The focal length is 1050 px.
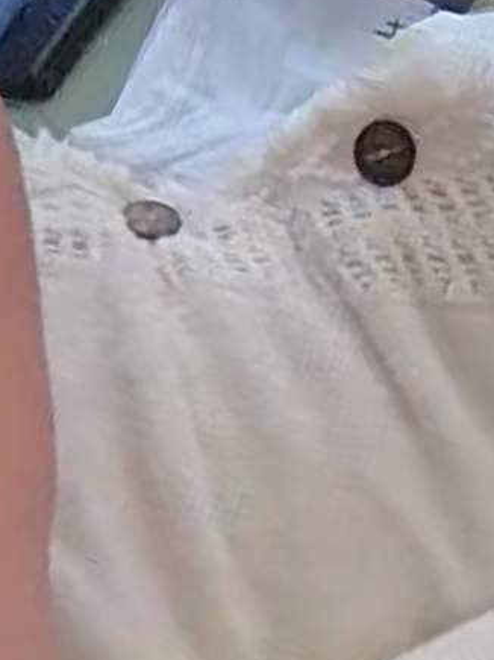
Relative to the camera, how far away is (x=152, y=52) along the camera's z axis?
0.732 m

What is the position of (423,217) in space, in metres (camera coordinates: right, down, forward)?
(0.078, -0.049, 0.461)

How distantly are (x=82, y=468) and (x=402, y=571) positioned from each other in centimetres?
13.6

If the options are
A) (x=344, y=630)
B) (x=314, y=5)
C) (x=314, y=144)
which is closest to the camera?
(x=344, y=630)

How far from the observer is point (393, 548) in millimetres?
444

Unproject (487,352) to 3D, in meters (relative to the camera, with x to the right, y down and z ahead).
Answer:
(0.101, 0.009, 0.448)

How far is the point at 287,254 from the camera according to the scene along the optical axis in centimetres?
48.9

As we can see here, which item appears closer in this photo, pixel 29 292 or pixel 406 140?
pixel 29 292

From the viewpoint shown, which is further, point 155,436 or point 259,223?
point 259,223

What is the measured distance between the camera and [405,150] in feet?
1.525

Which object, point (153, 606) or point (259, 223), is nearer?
point (153, 606)

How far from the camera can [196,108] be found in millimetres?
712

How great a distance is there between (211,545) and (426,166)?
183 mm

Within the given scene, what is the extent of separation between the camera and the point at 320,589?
0.430 m

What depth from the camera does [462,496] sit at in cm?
45.4

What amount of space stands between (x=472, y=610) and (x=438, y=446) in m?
0.065

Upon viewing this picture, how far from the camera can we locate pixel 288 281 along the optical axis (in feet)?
1.551

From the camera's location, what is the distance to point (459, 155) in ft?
1.486

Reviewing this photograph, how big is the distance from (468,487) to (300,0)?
1.349 ft

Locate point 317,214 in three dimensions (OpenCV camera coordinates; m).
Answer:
(0.032, -0.052, 0.477)

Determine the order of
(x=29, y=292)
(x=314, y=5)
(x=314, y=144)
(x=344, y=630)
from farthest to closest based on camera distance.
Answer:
(x=314, y=5), (x=314, y=144), (x=344, y=630), (x=29, y=292)

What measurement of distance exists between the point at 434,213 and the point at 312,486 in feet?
0.419

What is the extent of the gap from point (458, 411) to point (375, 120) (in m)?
0.134
